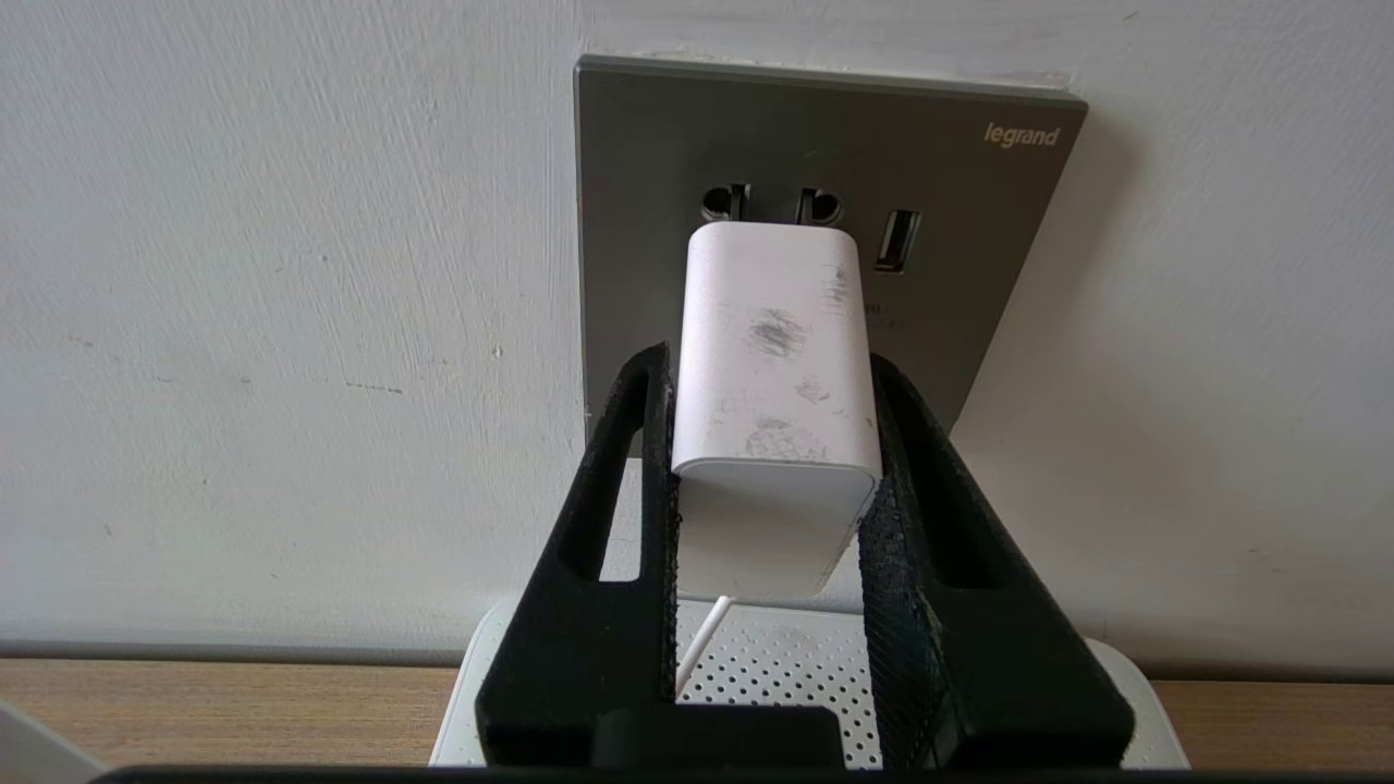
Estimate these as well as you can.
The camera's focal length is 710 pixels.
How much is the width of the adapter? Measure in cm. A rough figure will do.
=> 3cm
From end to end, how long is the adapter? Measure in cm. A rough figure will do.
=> 7cm
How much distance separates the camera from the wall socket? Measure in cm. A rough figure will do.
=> 13cm
